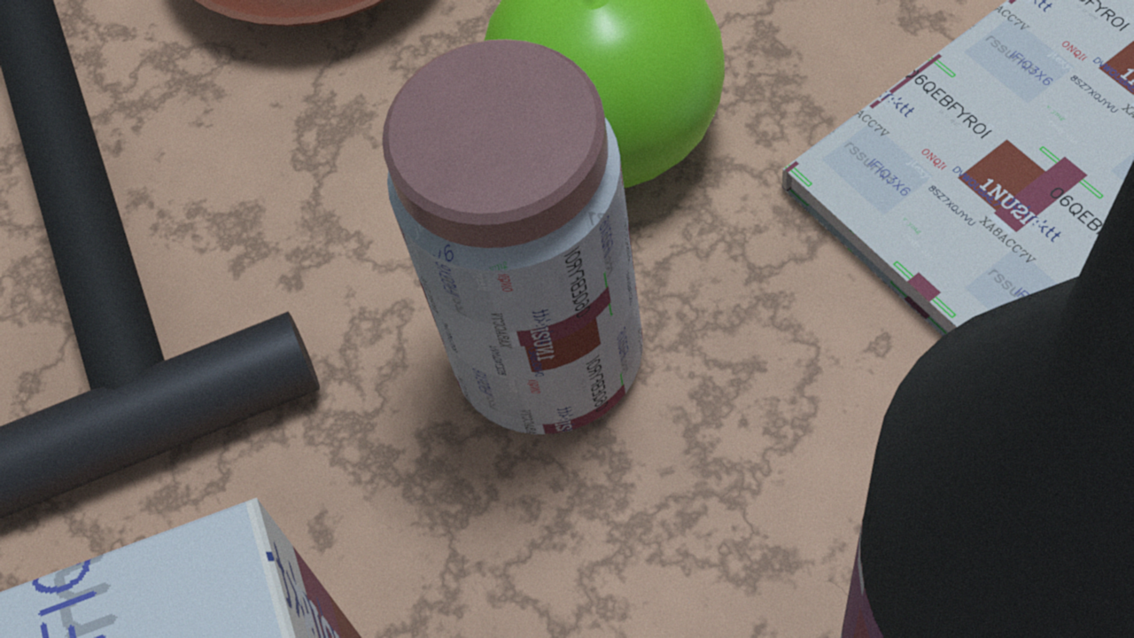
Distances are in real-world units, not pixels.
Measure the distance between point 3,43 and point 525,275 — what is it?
0.264m

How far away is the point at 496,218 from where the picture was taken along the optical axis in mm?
373

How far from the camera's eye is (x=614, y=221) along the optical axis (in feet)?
1.323

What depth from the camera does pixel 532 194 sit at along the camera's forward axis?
374 millimetres

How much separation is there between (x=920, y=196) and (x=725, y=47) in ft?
0.314

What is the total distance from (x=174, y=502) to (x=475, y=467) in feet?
0.313

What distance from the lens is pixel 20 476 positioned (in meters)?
0.470

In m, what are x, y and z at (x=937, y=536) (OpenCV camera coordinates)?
(0.060, 0.035, 0.249)

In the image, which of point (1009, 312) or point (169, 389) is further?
point (169, 389)

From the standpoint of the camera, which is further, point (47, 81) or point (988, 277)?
point (47, 81)

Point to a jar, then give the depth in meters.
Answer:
(518, 231), 0.377 meters

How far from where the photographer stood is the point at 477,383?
0.458 m

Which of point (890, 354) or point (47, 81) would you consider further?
point (47, 81)

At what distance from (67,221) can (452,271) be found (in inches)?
7.03

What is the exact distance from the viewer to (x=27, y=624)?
0.790 ft

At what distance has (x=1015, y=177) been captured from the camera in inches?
19.49

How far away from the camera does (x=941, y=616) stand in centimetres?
25.4

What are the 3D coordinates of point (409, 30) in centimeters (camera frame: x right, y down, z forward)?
(-5.8, -10.5, 56.5)
